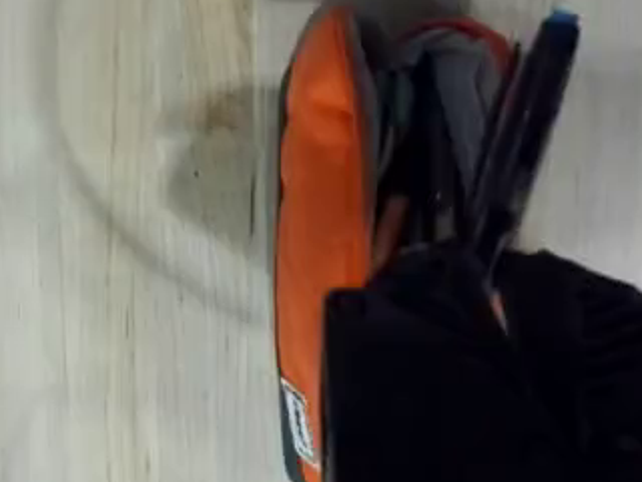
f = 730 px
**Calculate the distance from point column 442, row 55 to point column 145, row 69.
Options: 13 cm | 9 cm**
13 cm

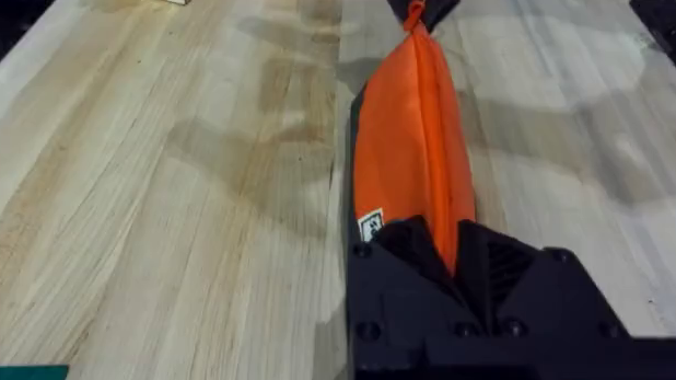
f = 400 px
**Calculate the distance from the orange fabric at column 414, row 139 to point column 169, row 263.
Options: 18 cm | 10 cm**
18 cm

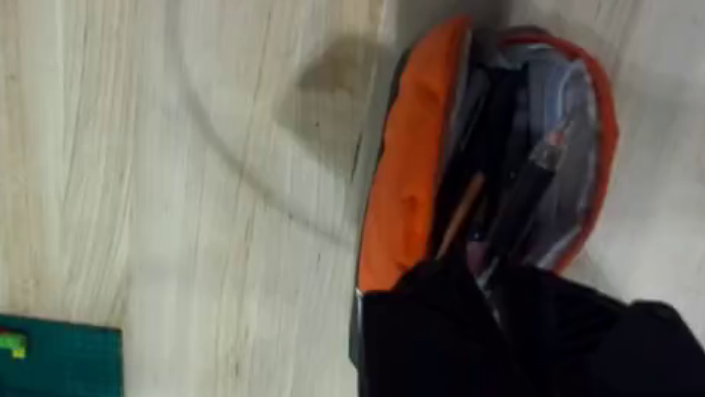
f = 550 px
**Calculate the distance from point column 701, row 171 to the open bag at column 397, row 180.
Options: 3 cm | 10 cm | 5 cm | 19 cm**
19 cm

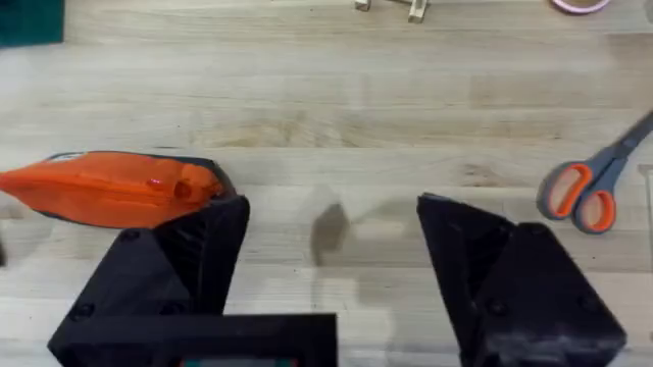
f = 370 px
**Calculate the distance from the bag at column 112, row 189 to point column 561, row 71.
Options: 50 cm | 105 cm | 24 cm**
50 cm

